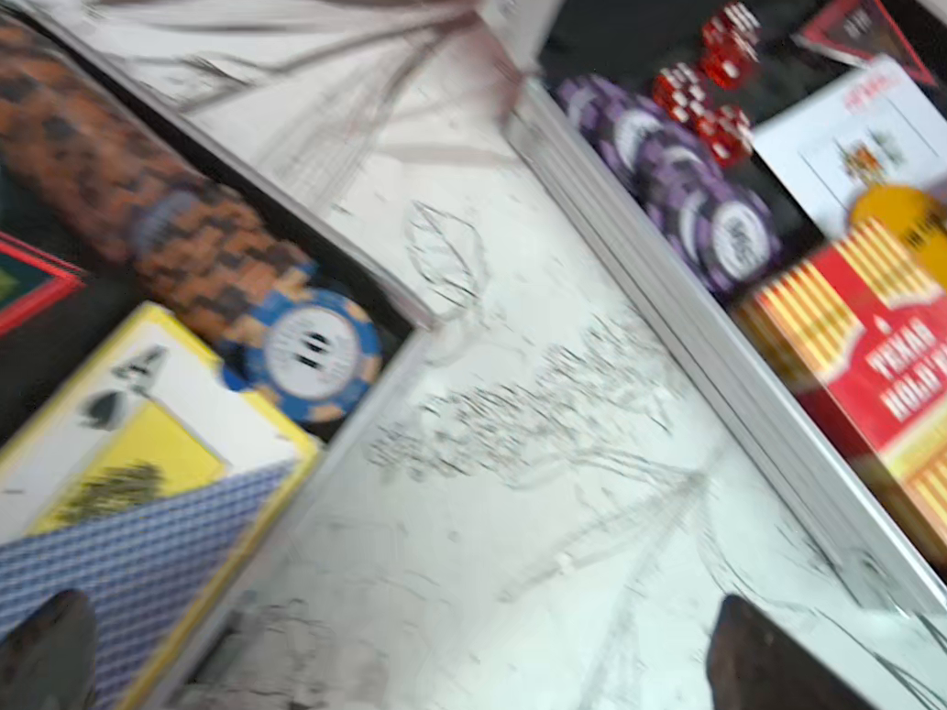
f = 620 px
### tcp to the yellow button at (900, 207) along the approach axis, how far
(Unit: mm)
167

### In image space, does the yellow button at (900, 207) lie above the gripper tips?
yes

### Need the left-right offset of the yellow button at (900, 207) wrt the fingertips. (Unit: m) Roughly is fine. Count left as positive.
-0.20

